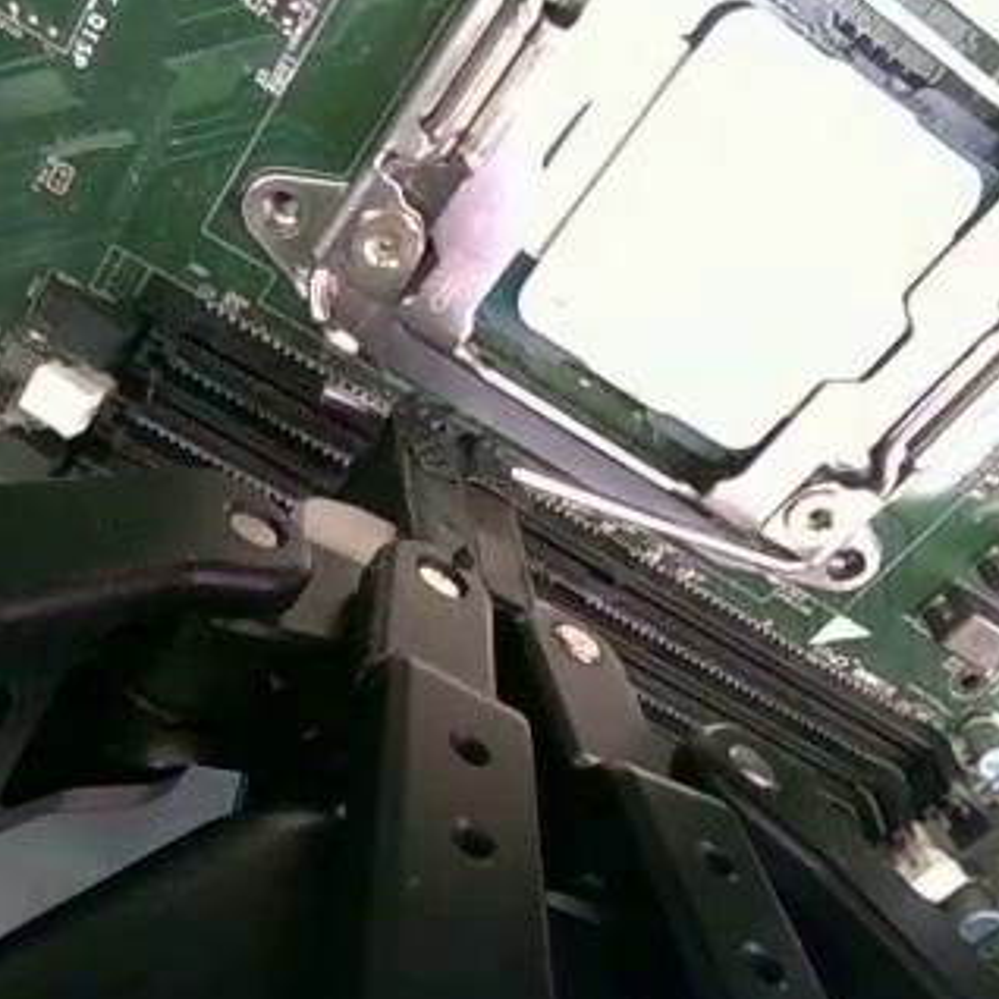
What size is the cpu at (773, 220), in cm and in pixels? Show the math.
Actual size ≈ 4.4 cm
Edge pixels: (640, 399), (876, 85)
Apparent size = √((876 − 640)² + (399 − 85)²) = 393 px
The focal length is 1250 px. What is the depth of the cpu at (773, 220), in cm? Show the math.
Depth = focal length × actual size ÷ apparent size = 1250 × 4.4 ÷ 393 = 14.0 cm
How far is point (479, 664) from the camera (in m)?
0.11
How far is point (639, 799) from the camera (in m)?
0.10
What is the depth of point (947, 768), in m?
0.19
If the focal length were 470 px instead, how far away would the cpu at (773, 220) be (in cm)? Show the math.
Depth = focal length × actual size ÷ apparent size = 470 × 4.4 ÷ 393 = 5.3 cm
